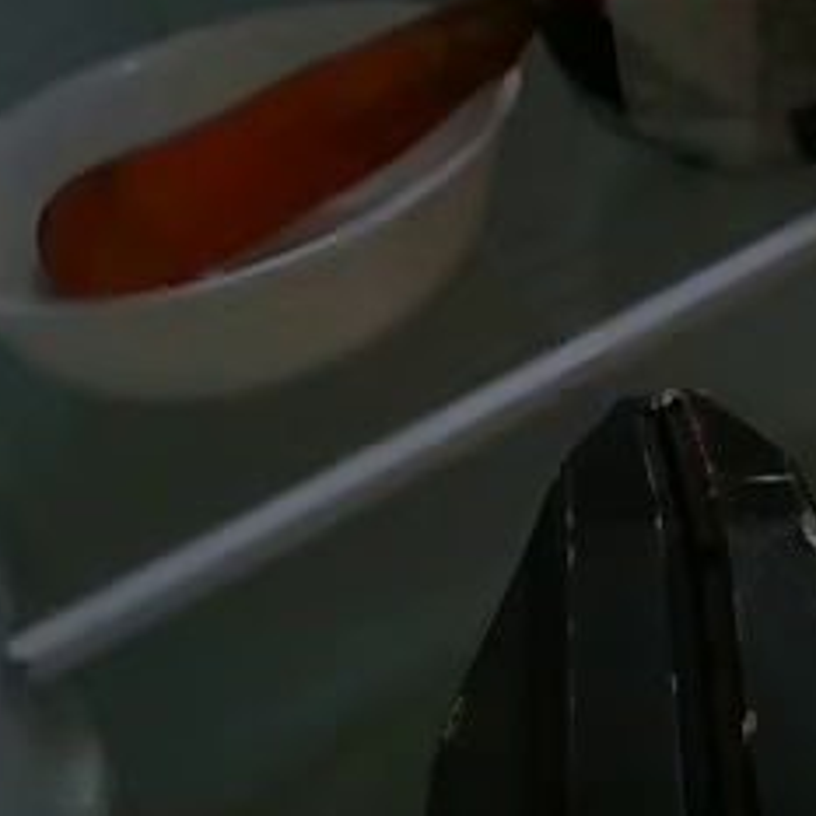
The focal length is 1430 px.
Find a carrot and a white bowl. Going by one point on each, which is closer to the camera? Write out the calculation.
Carrot: at (159, 215), depth ≈ 35.6 cm
White bowl: at (376, 250), depth ≈ 31.1 cm
Compare the depths: 31.1 < 35.6
Answer: white bowl
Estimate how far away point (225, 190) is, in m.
0.354
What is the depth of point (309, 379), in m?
0.338
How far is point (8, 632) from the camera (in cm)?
28.9
